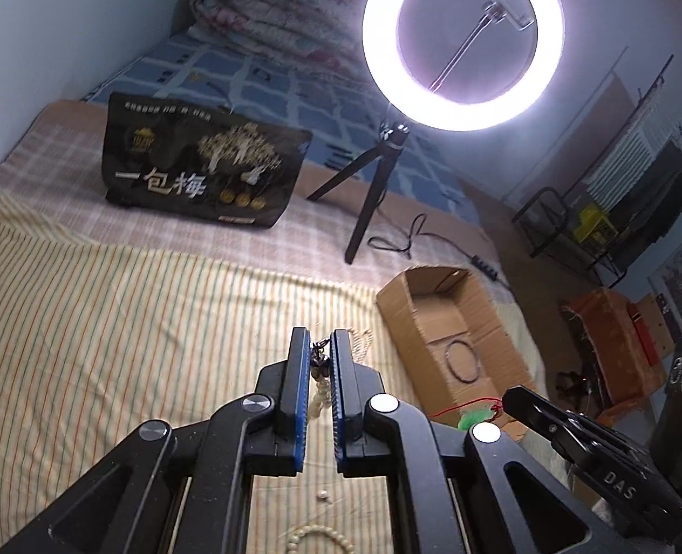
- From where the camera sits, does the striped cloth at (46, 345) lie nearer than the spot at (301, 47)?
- yes
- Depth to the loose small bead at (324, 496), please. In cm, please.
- 26.5 centimetres
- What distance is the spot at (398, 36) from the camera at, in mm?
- 275 millimetres
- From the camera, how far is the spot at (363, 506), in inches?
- 10.8 inches
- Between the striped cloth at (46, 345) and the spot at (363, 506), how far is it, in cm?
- 33.8 centimetres
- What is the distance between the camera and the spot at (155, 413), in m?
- 0.238 metres
